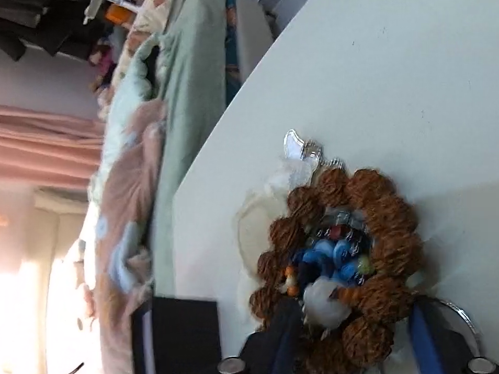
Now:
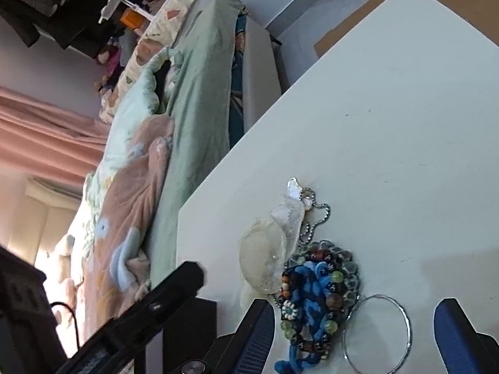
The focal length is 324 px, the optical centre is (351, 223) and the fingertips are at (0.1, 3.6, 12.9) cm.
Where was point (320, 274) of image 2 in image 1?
[341, 261]
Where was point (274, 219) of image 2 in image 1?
[272, 188]
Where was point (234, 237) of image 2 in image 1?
[229, 218]
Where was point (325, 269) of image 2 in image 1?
[347, 253]
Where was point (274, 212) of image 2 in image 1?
[270, 180]
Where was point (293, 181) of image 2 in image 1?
[290, 136]
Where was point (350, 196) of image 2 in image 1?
[366, 145]
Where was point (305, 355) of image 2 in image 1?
out of view
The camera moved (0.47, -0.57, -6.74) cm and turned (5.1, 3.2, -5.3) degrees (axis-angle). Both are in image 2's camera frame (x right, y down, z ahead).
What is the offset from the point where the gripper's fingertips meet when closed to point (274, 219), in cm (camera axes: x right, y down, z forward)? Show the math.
In image 1: (272, 188)
Lens distortion: small
With the camera's turn undone = (272, 188) rotated by (-5.1, -3.2, 5.3) degrees = (255, 209)
Disparity in x = 255 - 274 = -19 px
Pixels from centre = 255 - 351 = -96 px
Depth = (focal length * move right - pixels from centre * move ahead) / disparity = (324 * 0.47 - (-96) * (-6.74)) / (-19) = (152.28 - 647.04) / (-19) = -494.76 / (-19) = 26.0 cm
Right of the camera = (x - centre x) * depth / focal length = (274 - 351) * 26.0 / 324 = -6.2 cm
Down from the camera = (y - centre y) * depth / focal length = (219 - 223) * 26.0 / 324 = -0.3 cm
Offset = (right, down, depth) - fingertips = (-6.2, -0.3, 26.0) - (0.1, 3.6, 12.9) = (-6.3, -3.9, 13.1) cm
Between the fingers? no
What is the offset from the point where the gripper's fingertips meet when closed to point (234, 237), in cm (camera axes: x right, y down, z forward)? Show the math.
In image 1: (229, 218)
Lens distortion: small
With the camera's turn undone = (229, 218) rotated by (-5.1, -3.2, 5.3) degrees = (207, 235)
Disparity in x = 207 - 234 = -27 px
Pixels from centre = 207 - 351 = -144 px
Depth = (focal length * move right - pixels from centre * move ahead) / disparity = (324 * 0.47 - (-144) * (-6.74)) / (-27) = (152.28 - 970.56) / (-27) = -818.28 / (-27) = 30.3 cm
Right of the camera ≈ -11.4 cm
Down from the camera ≈ 1.4 cm
Offset = (right, down, depth) - fingertips = (-11.4, 1.4, 30.3) - (0.1, 3.6, 12.9) = (-11.5, -2.2, 17.4) cm
Between the fingers? no
